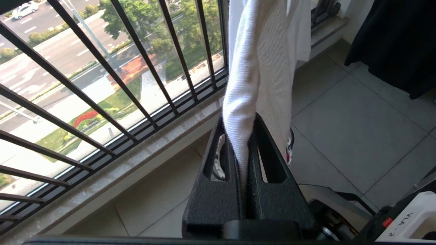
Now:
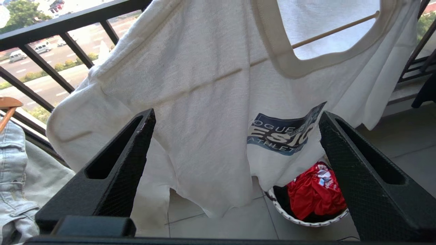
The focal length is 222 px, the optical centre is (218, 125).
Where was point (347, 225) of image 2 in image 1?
[291, 174]
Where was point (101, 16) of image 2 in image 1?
out of view
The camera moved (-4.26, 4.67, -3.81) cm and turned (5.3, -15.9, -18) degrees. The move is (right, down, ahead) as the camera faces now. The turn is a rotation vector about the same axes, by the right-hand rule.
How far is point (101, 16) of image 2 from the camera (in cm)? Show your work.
In image 1: out of view, so can't triangulate
Depth ≈ 66.3 cm
